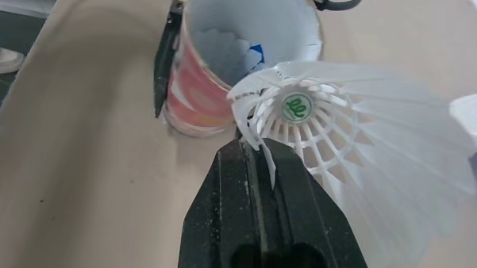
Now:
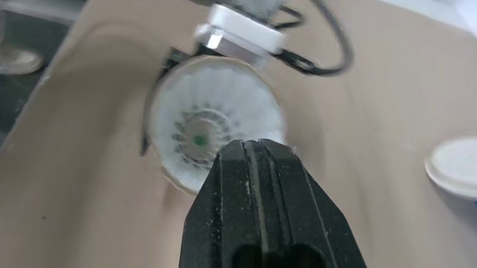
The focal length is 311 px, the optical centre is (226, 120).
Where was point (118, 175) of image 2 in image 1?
[122, 150]
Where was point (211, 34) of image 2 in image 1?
moved
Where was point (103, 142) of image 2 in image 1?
[102, 117]
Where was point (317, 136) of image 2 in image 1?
hidden
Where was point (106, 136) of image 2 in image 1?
[105, 111]
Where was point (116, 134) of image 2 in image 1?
[115, 108]
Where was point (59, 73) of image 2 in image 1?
[46, 48]
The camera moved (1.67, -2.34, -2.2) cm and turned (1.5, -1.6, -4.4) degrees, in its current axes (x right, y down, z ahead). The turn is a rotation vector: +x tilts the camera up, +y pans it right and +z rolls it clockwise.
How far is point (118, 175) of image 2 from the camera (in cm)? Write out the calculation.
Same point in image 1: (122, 150)
Lens distortion: small
With the camera's turn undone = (122, 150) rotated by (-1.5, 1.6, 4.4) degrees = (129, 150)
Parallax in y = 150 - 175 = -25 px
Pixels from centre = 150 - 120 = 30 px
Depth = (focal length × move down - pixels from centre × move ahead) / parallax = (311 × (-2.34) - 30 × (-2.2)) / (-25) = (-727.74 - (-66)) / (-25) = -661.74 / (-25) = 26.5 cm
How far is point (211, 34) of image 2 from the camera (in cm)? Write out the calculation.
Same point in image 1: it moved, so can't triangulate
Estimated depth ≈ 20.5 cm
